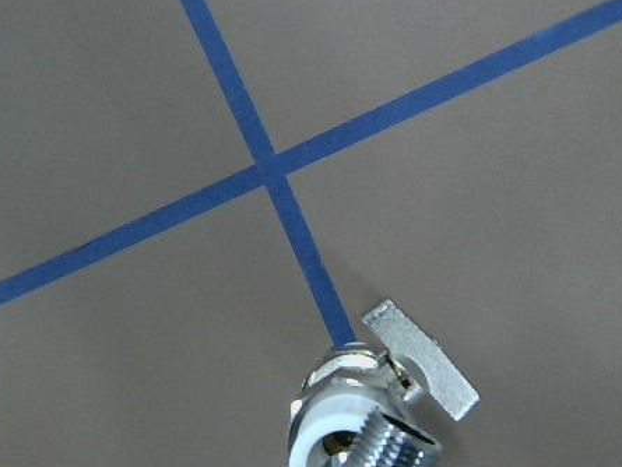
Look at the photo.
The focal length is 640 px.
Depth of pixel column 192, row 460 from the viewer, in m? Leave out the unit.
0.296
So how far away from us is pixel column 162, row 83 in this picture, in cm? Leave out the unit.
28.8
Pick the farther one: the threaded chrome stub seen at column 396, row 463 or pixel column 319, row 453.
pixel column 319, row 453
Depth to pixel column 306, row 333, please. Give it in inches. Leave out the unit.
11.3
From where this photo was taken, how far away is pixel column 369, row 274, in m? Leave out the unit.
0.281
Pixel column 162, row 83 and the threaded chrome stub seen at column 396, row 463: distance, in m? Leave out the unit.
0.200
